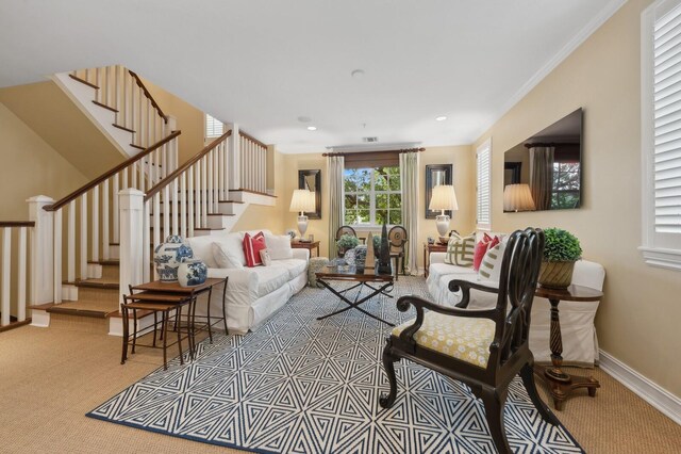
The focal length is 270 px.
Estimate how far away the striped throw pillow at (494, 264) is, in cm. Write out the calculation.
Edges: (504, 241), (495, 282)
True size ≈ 39.3 cm
Size in pixels = √((504 - 495)² + (282 - 241)²) = 42 px
Depth = focal length · true size / size in pixels = 270 · 39.3 / 42 = 252.6 cm
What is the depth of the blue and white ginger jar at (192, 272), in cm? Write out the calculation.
Edges: (177, 272), (207, 272)
True size ≈ 25.5 cm
Size in pixels = 207 - 177 = 30 px
Depth = focal length · true size / size in pixels = 270 · 25.5 / 30 = 229.5 cm
